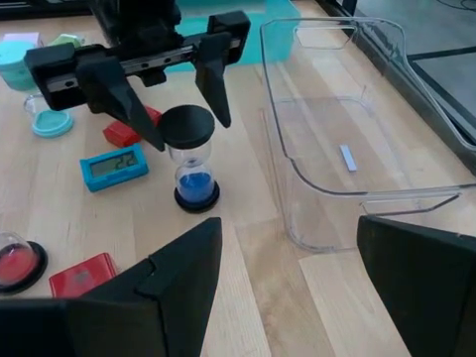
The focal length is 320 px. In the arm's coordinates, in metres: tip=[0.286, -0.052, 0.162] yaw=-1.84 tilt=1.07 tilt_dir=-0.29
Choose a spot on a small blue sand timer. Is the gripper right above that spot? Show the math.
Small blue sand timer: pixel (192, 160)
Going straight down, the gripper lands at: (265, 353)
Gap right in the image ≈ -0.065 m
Gap up in the image ≈ 0.130 m
Image right, in the arm's axes = (cos(yaw), sin(yaw)) = (cos(-1.84), sin(-1.84)) = (-0.266, -0.964)
Image up, in the arm's axes = (-sin(yaw), cos(yaw)) = (0.964, -0.266)
Move = gap right * image right + gap up * image up = -0.065 * (-0.266, -0.964) + 0.130 * (0.964, -0.266) = (0.143, 0.028) m
Goal = tip + move = (0.286, -0.052) + (0.143, 0.028) = (0.429, -0.024) m
Length of the move = sqrt(0.143^2 + 0.028^2) = 0.146 m
Lined up (within 0.02 m)? 0.146 >= 0.02, so no
